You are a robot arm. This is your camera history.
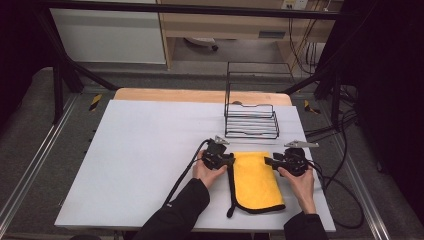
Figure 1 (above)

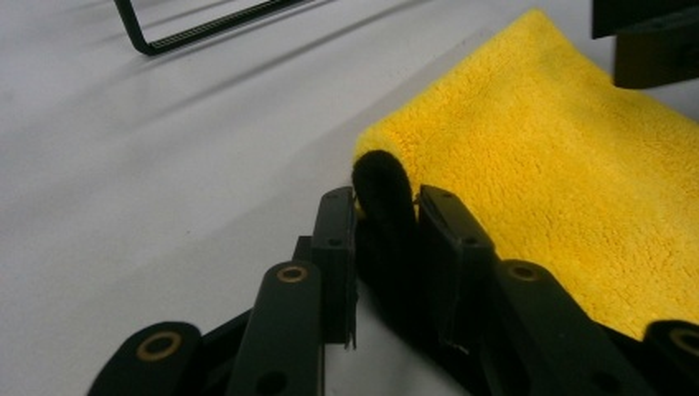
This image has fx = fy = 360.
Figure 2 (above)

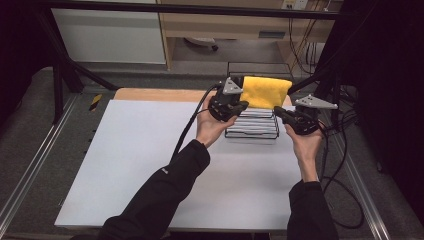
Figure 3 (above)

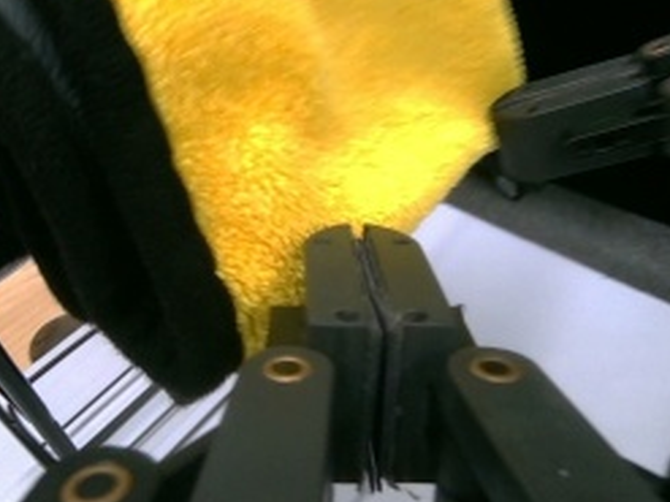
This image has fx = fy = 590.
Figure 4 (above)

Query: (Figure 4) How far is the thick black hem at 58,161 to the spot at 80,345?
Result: 29.1 cm.
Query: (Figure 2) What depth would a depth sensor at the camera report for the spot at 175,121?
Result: 12.2 cm.
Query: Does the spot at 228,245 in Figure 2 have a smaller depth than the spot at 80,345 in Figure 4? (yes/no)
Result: Yes.
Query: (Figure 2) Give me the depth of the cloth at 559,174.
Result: 12.6 cm.
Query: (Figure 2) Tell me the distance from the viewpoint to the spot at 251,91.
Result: 13.5 cm.
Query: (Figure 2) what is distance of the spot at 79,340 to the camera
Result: 8.8 cm.
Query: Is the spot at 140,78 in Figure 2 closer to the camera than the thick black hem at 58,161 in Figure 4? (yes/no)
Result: No.
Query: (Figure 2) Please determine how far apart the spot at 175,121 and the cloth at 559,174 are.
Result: 13.5 cm.
